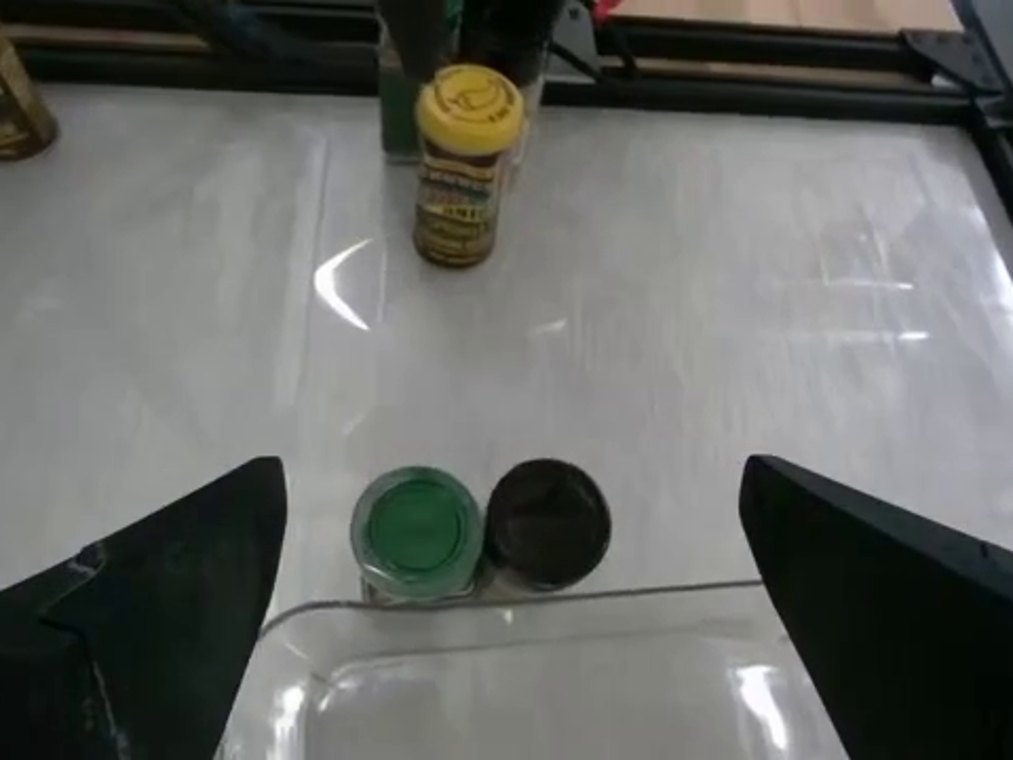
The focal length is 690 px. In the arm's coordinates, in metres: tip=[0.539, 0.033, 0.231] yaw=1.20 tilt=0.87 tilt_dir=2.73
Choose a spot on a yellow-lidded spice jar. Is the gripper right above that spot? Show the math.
Yellow-lidded spice jar: at (471, 106)
Spot straight below the gripper: (460, 669)
Error right in the image ~ -0.002 m
Error up in the image ~ 0.225 m
Image right, in the arm's axes = (cos(yaw), sin(yaw)) = (cos(1.20), sin(1.20)) = (0.362, 0.932)
Image up, in the arm's axes = (-sin(yaw), cos(yaw)) = (-0.932, 0.362)
Move = error right * image right + error up * image up = -0.002 * (0.362, 0.932) + 0.225 * (-0.932, 0.362) = (-0.210, 0.080) m
New position = tip + move = (0.539, 0.033) + (-0.210, 0.080) = (0.329, 0.113) m
Distance to move = sqrt((-0.210)**2 + 0.080**2) = 0.225 m
Lined up (within 0.02 m)? 0.225 >= 0.02, so no
